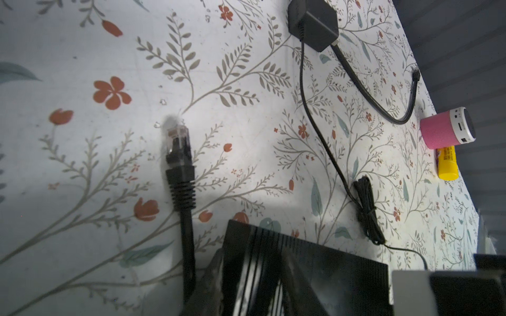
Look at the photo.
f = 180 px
Is the separation between the pink speaker near x=447, y=129 and the tool tip below 200 mm?
Options: No | Yes
Answer:
No
What lateral offset separates the plug near x=311, y=14 from the gripper's fingertips?
Options: left by 60 mm | right by 60 mm
Answer:
right by 60 mm
By how much should the gripper move forward to bring its tips level with the plug near x=311, y=14?
Options: 306 mm | 149 mm | 72 mm
Answer:
149 mm
up or down, gripper frame, gripper line to the plug near x=311, y=14, how far
Options: down by 127 mm | up by 127 mm
Answer:
up by 127 mm
